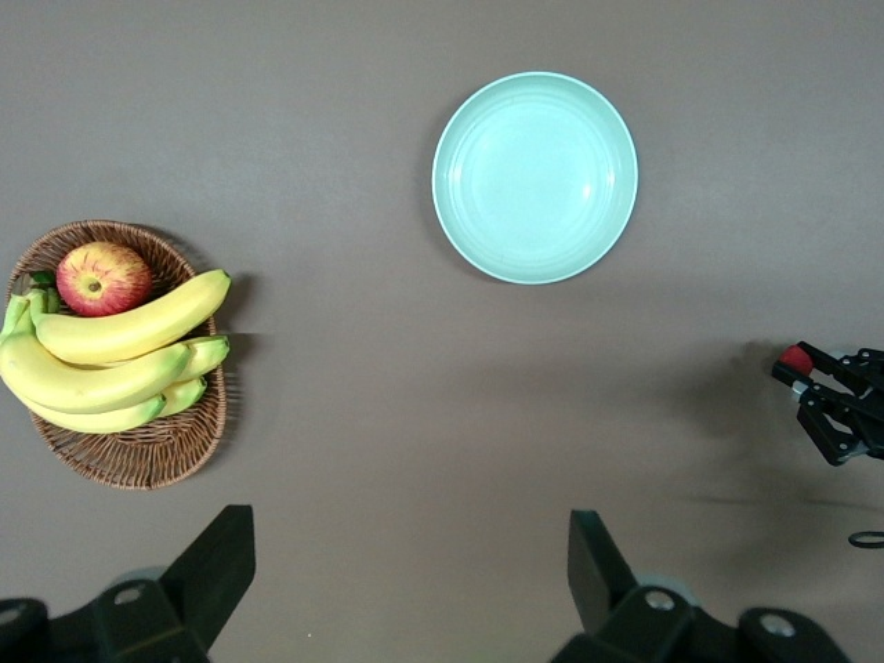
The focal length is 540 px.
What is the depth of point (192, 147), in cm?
52.6
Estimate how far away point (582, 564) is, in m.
0.134
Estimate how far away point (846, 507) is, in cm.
61.2
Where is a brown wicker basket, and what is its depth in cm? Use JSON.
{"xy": [148, 456], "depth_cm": 57.2}
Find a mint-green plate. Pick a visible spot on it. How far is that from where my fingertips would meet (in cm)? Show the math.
Where the fingertips would meet: at (412, 539), depth ≈ 16.4 cm
Mint-green plate: at (535, 165), depth ≈ 53.2 cm
Ahead = object depth − fingertip depth = 53.2 − 16.4 = 36.8 cm
Right of the fingertips ≈ 9.9 cm
Down from the fingertips ≈ -23.4 cm
Total distance = √(ahead² + right² + down²) = √(36.8² + 9.9² + (-23.4)²) = 44.7 cm
